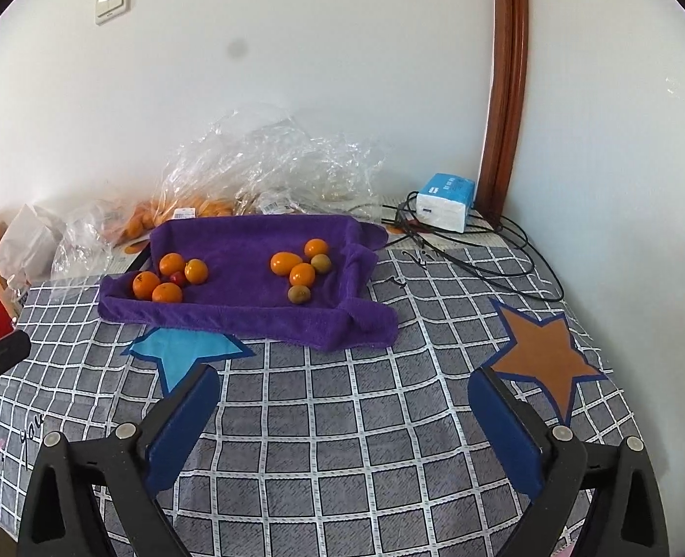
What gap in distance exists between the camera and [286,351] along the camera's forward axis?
1.016 ft

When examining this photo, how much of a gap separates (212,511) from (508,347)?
0.338 metres

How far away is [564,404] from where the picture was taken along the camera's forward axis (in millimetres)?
233

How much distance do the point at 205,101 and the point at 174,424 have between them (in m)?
0.592

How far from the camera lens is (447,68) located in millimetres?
473

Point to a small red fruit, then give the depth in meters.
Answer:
(177, 278), 0.372 meters

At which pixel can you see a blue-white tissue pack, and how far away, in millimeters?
(446, 202), 476 millimeters

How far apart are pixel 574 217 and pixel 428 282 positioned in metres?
0.296

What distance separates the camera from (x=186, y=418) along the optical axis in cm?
7.7

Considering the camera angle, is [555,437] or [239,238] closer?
[555,437]

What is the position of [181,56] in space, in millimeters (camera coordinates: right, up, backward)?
(-308, 424, -396)

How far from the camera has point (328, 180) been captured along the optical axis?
0.531m

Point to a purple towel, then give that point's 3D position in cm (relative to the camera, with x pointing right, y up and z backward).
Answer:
(249, 316), at (-9.9, -4.0, -30.9)

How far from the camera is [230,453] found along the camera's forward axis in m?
0.216

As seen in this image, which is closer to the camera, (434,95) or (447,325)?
(447,325)

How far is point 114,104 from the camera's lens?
417 millimetres

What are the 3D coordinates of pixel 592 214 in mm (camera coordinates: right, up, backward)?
(391, 103, -346)

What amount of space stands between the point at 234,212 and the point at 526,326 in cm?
50.1

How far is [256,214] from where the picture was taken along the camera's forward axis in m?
0.467

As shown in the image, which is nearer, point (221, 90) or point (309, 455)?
point (309, 455)
